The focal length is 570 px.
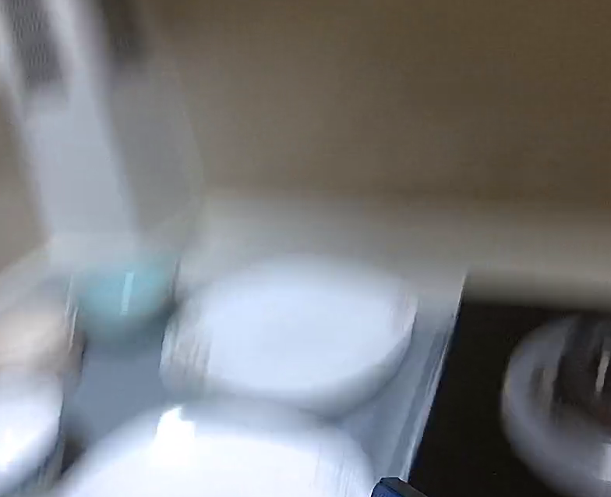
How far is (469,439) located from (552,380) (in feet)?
0.32

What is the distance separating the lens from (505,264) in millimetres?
629

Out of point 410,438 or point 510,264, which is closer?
point 410,438

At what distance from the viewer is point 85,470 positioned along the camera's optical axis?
1.195ft

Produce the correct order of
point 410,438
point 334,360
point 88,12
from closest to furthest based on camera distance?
point 410,438 → point 334,360 → point 88,12

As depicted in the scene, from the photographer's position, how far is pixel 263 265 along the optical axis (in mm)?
695

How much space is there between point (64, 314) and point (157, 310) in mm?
96

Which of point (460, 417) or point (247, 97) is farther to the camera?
point (247, 97)

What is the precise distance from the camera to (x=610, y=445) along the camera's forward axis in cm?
34.4

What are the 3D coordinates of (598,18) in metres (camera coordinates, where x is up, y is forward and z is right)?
(0.238, 0.505, 0.305)

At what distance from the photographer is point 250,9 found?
2.091ft

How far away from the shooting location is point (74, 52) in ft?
1.89

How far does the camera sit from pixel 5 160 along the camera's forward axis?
2.095 feet

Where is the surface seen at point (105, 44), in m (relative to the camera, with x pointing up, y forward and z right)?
(0.234, 0.597, -0.210)

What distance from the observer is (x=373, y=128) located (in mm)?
652

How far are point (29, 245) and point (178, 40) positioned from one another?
0.32 meters

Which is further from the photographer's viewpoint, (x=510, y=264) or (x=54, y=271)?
(x=54, y=271)

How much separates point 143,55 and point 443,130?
35.6 cm

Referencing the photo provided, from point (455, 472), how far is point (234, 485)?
152 mm

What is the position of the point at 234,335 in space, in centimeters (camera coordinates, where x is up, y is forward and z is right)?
(-8.2, 53.9, -6.7)

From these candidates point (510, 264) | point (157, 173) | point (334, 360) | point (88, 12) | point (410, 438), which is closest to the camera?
point (410, 438)

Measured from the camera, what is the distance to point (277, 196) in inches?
28.98
